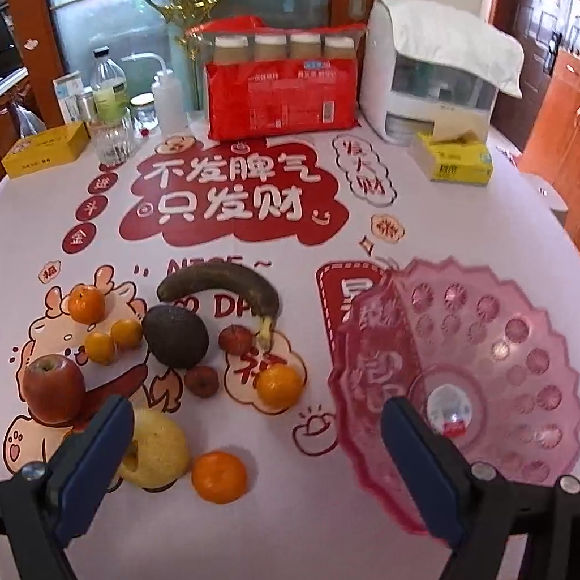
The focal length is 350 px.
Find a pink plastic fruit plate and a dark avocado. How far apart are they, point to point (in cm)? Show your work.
Pink plastic fruit plate: at (523, 361), depth ≈ 28.6 cm
Dark avocado: at (176, 335), depth ≈ 30.2 cm
Difference across the image ≈ 35.8 cm
Depth difference = 30.2 - 28.6 = 1.6 cm
Straight-line distance = sqrt(difference across the image^2 + depth difference^2) = sqrt(35.8^2 + 1.6^2) = 35.8 cm
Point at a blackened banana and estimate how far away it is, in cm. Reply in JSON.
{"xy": [220, 282], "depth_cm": 36.8}
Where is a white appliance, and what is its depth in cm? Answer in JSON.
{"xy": [432, 78], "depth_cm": 46.0}
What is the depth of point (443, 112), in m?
0.458
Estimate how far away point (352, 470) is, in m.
0.273
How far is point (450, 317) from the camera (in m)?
0.326
